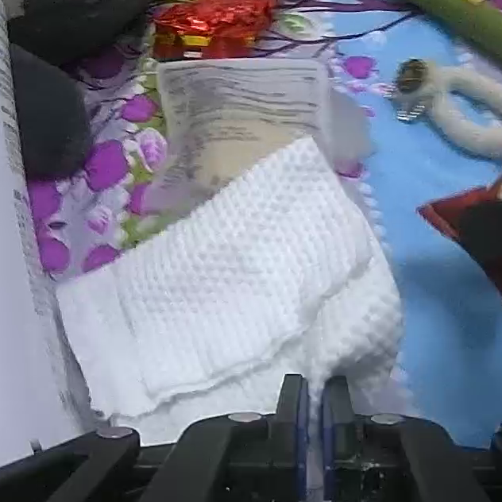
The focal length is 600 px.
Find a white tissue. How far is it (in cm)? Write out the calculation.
Location: (238, 262)
Edge pixels: (100, 413), (376, 237)
Size in the image = √((376 - 100)² + (413 - 237)²) = 327 px
Physical size ≈ 10.0 cm
Depth = focal length · physical size / size in the image = 600 · 10.0 / 327 = 18.3 cm
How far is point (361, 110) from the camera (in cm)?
28.7
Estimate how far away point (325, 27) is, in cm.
33.7
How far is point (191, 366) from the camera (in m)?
0.166
